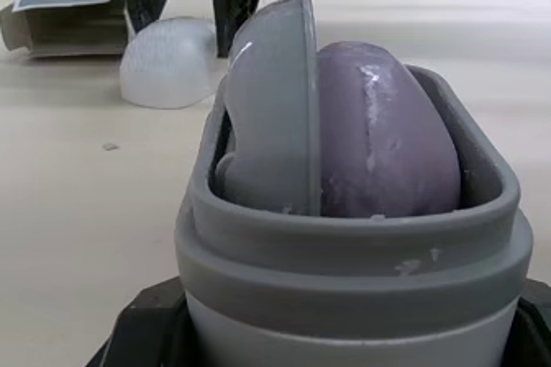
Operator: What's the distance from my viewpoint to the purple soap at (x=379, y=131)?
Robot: 7.3 cm
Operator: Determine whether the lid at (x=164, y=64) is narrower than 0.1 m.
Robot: Yes
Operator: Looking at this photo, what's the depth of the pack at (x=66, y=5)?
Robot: 33.3 cm
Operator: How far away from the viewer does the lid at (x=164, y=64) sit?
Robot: 30.2 cm
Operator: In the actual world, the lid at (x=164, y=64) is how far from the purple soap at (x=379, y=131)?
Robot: 25.1 cm
